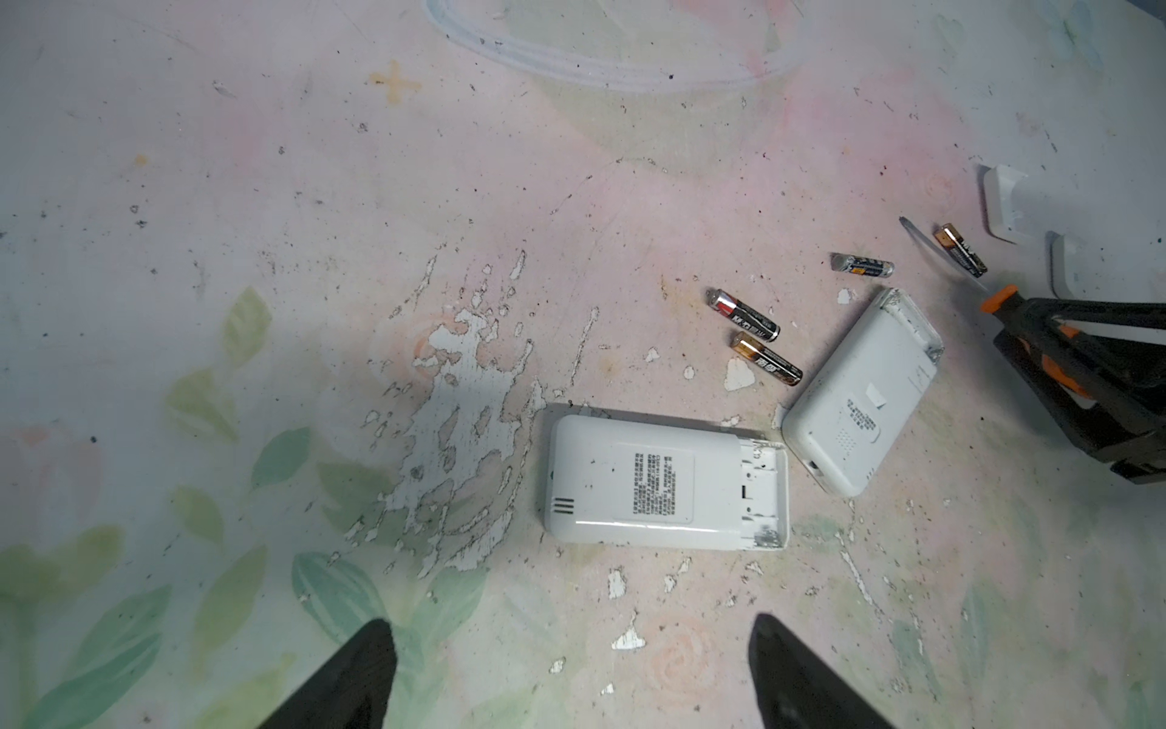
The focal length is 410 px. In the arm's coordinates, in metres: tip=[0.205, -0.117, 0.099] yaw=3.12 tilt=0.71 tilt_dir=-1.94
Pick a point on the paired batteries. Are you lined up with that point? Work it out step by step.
Paired batteries: pixel (744, 314)
Where the gripper would land if lowered vertically: (502, 561)
Offset right in the image ≈ 0.131 m
Offset up in the image ≈ 0.119 m
Image right, in the arm's axes = (cos(yaw), sin(yaw)) = (cos(3.12), sin(3.12)) = (-1.000, 0.022)
Image up, in the arm's axes = (-sin(yaw), cos(yaw)) = (-0.022, -1.000)
Move = offset right × image right + offset up × image up = 0.131 × (-1.000, 0.022) + 0.119 × (-0.022, -1.000) = (-0.134, -0.116) m
Goal = tip + move = (0.205, -0.117) + (-0.134, -0.116) = (0.071, -0.233) m
Distance to move = √((-0.134)² + (-0.116)²) = 0.177 m
Lined up (within 0.02 m)? 0.177 ≥ 0.02, so no
